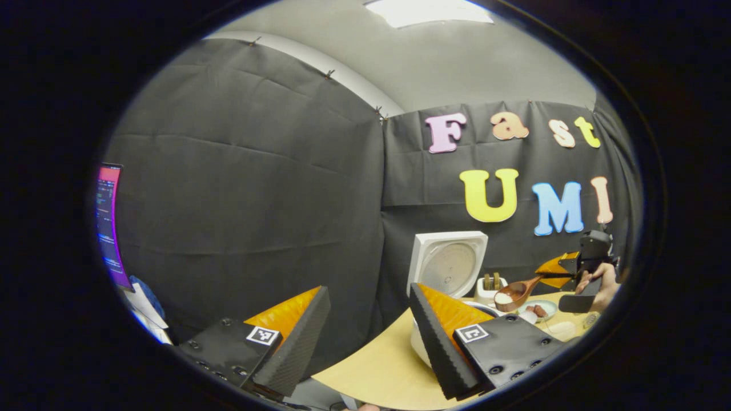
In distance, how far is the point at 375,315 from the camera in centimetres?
111.6

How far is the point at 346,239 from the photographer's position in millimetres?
987

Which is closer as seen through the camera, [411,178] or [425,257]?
[425,257]

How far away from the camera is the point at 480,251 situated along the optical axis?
1.606 feet

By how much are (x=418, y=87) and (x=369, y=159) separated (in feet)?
7.241

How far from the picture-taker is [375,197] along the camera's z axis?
1.242 metres

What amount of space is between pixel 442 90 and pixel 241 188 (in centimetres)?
303.4

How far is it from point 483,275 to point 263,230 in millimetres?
1118

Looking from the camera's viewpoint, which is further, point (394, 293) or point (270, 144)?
point (394, 293)

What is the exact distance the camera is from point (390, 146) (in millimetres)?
1338

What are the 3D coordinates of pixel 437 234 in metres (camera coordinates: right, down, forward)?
(0.194, 0.084, 0.465)

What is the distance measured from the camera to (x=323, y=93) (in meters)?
0.860

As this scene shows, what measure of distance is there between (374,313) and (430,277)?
3.005ft

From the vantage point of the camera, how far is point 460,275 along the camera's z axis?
0.501 m

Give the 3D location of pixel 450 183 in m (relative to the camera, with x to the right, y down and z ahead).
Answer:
(0.514, -0.169, 1.019)

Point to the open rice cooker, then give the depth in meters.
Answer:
[449, 268], 0.487 meters

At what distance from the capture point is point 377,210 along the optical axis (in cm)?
125.6

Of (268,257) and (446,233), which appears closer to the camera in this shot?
(446,233)
